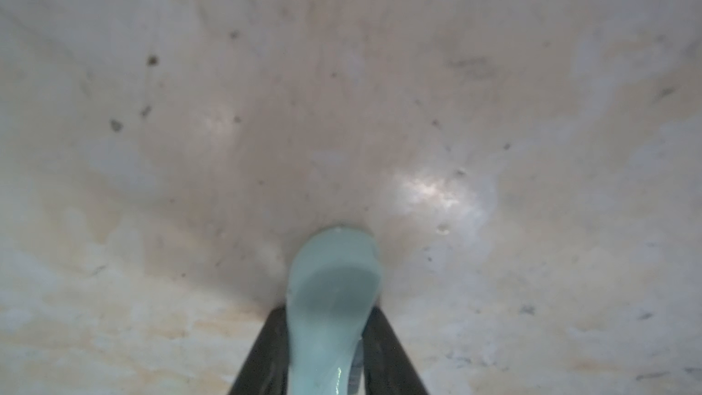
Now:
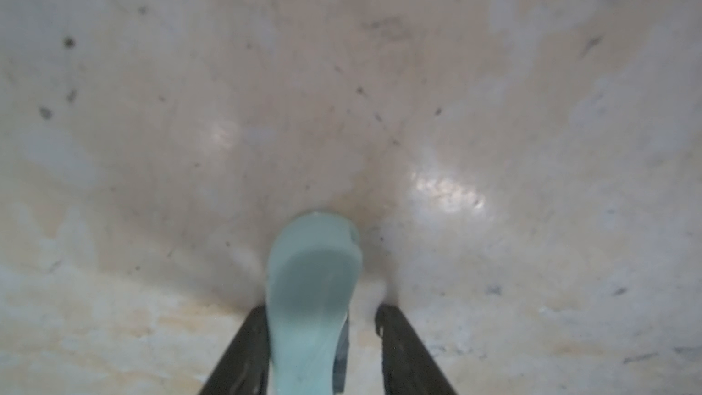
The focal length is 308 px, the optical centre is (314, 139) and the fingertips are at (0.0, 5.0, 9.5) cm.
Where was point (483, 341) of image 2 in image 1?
[508, 355]
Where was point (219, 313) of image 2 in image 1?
[256, 320]
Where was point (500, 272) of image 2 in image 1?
[536, 294]
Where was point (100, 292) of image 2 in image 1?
[140, 296]
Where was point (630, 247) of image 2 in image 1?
[662, 278]
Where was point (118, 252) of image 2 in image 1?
[166, 259]
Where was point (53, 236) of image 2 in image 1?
[103, 242]
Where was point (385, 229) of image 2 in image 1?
[435, 250]
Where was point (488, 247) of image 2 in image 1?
[529, 271]
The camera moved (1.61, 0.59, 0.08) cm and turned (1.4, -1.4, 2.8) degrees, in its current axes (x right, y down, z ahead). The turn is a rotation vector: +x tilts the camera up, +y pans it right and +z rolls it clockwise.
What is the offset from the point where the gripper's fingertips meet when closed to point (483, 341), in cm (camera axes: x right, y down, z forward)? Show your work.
Match in image 1: (508, 355)
Lens distortion: small
With the camera's turn undone = (508, 355) rotated by (-1.4, 1.4, -2.8) degrees = (533, 360)
Disparity in x = 533 − 483 = 50 px
Pixels from centre = 533 − 314 = 219 px
Depth = (focal length × move right − pixels from centre × move ahead) / disparity = (308 × 1.61 − 219 × 0.08) / 50 = (495.88 − 17.52) / 50 = 478.36 / 50 = 9.6 cm
Right of the camera ≈ 5.2 cm
Down from the camera ≈ 5.8 cm
From the fingertips = (right, down, depth) − fingertips = (5.2, 5.8, 9.6) − (0.0, 5.0, 9.5) = (5.2, 0.8, 0.1) cm
Is that point where the fingertips would close? no
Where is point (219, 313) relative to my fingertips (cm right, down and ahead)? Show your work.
Match in image 1: (256, 320)
Lens distortion: small
With the camera's turn undone = (256, 320) rotated by (-1.4, 1.4, -2.8) degrees = (272, 332)
Disparity in x = 272 − 219 = 53 px
Pixels from centre = 272 − 314 = -42 px
Depth = (focal length × move right − pixels from centre × move ahead) / disparity = (308 × 1.61 − (-42) × 0.08) / 53 = (495.88 − (-3.36)) / 53 = 499.24 / 53 = 9.4 cm
Right of the camera ≈ -2.9 cm
Down from the camera ≈ 5.0 cm
From the fingertips = (right, down, depth) − fingertips = (-2.9, 5.0, 9.4) − (0.0, 5.0, 9.5) = (-2.9, 0.0, -0.1) cm
Is that point where the fingertips would close? maybe
